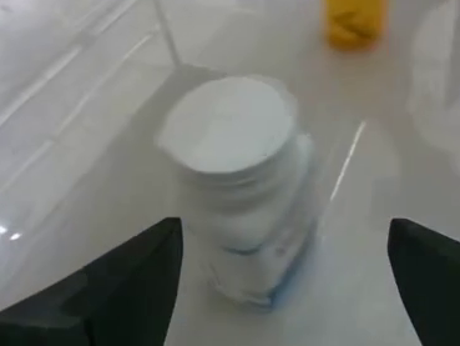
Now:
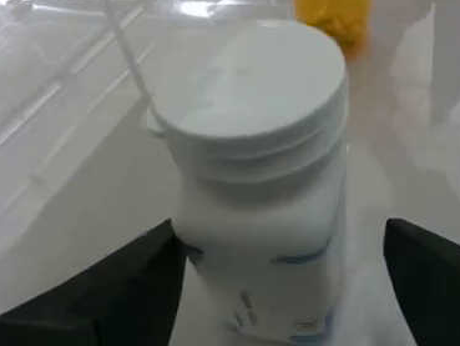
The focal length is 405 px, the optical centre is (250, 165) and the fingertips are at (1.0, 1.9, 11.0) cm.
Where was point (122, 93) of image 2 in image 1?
[142, 60]
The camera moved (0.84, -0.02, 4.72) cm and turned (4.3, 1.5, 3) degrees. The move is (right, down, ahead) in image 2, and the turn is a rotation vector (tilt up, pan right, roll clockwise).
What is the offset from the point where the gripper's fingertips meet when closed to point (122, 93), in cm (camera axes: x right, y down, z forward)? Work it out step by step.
In image 1: (142, 60)
Lens distortion: small
With the camera's turn undone = (142, 60) rotated by (-4.3, -1.5, -3) degrees = (128, 97)
Disparity in x = 128 − 122 = 6 px, too small to triangulate
Estimated depth ≈ 23.3 cm
Right of the camera = (x − centre x) × depth / focal length = (122 − 250) × 23.3 / 405 = -7.4 cm
Down from the camera = (y − centre y) × depth / focal length = (93 − 165) × 23.3 / 405 = -4.1 cm
From the fingertips = (right, down, depth) − fingertips = (-7.4, -4.1, 23.3) − (1.0, 1.9, 11.0) = (-8.4, -6.0, 12.3) cm
Between the fingers? no
